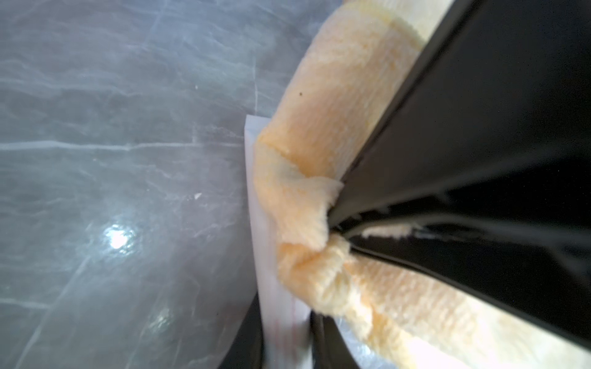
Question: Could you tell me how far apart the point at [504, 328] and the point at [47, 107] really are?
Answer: 170 millimeters

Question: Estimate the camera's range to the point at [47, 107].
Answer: 76 millimeters

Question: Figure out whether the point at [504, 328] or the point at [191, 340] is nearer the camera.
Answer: the point at [504, 328]

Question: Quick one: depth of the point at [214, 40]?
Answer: 91 millimeters

